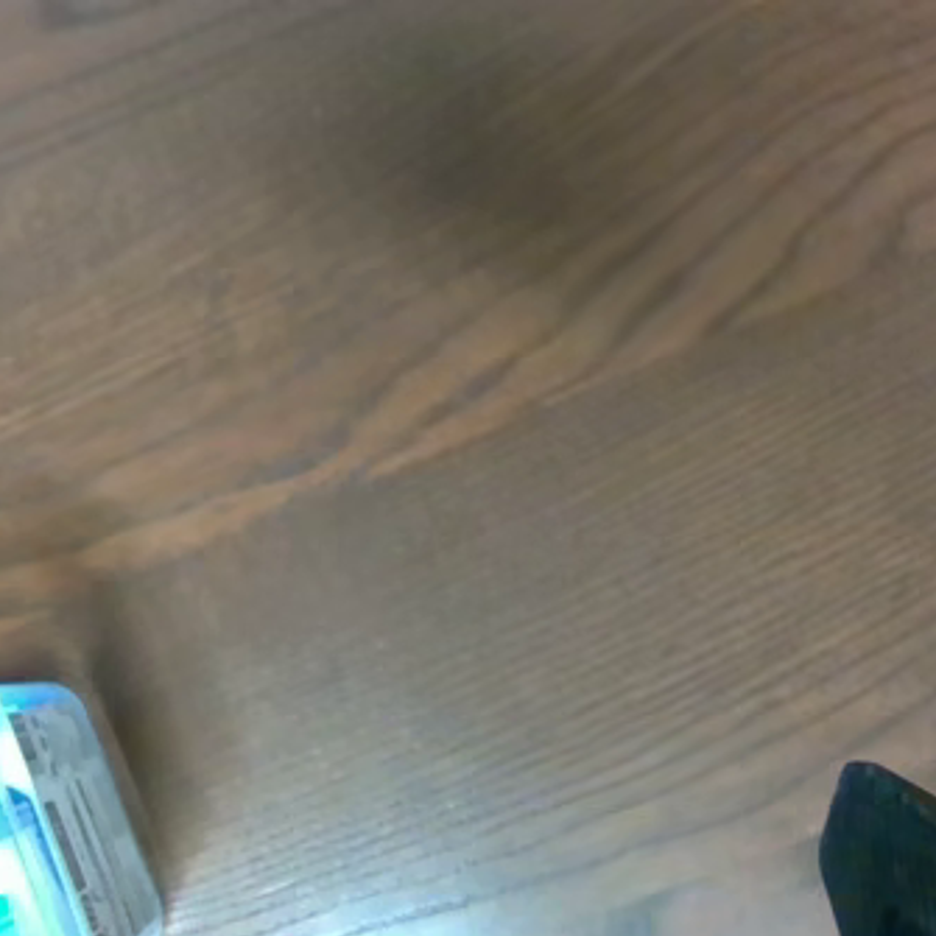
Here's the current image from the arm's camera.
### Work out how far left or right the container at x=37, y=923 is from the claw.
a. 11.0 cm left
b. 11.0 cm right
a.

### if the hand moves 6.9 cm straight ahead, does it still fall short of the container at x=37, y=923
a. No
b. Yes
b.

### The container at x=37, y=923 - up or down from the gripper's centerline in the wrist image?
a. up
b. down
b.

